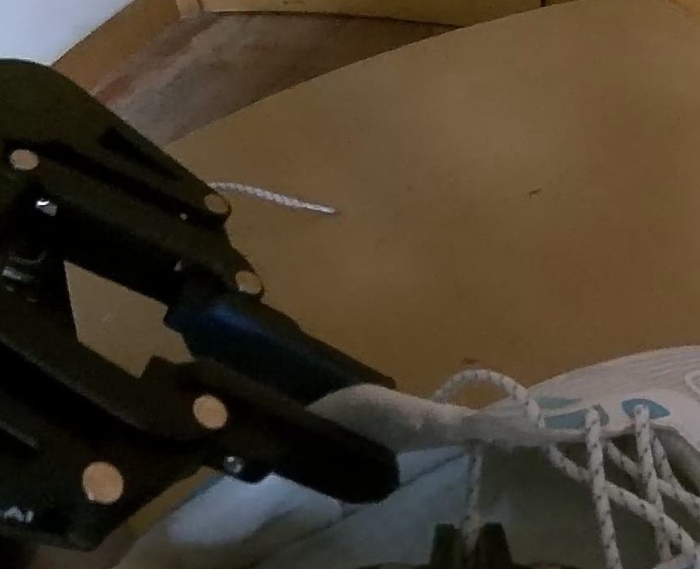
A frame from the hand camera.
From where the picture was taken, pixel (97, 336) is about 302 millimetres away.
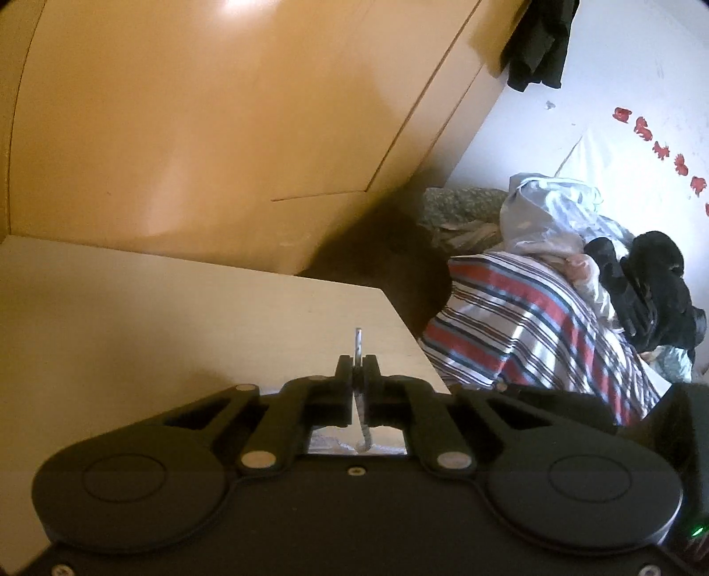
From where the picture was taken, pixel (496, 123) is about 1618 millimetres away.
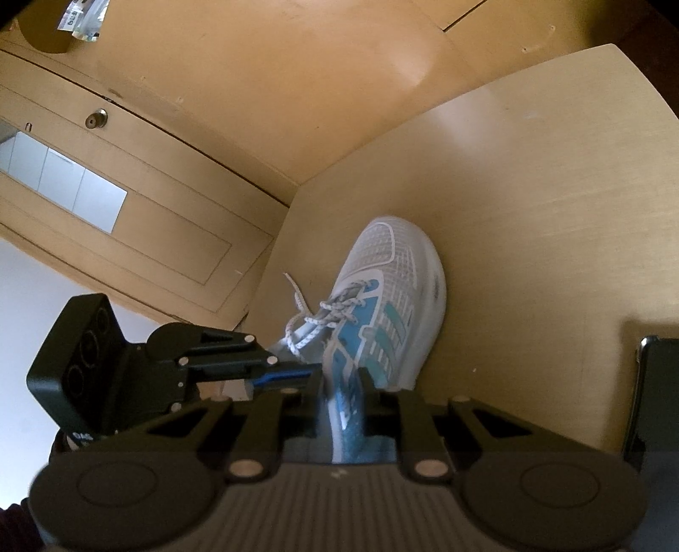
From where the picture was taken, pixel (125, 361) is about 195 millimetres away.
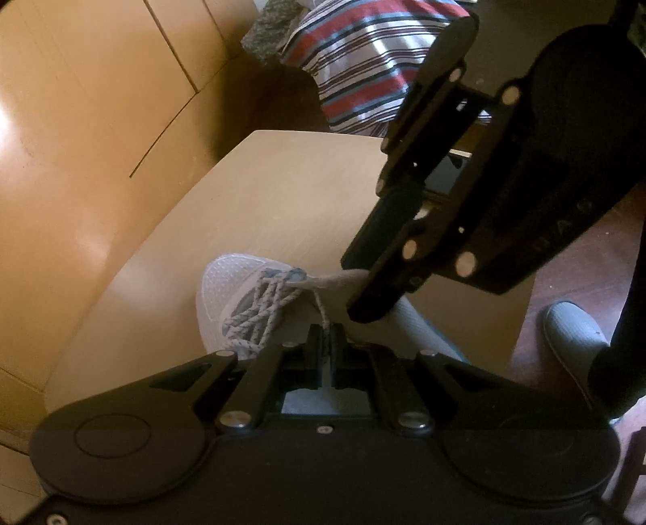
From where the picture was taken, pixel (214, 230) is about 381 millimetres away.
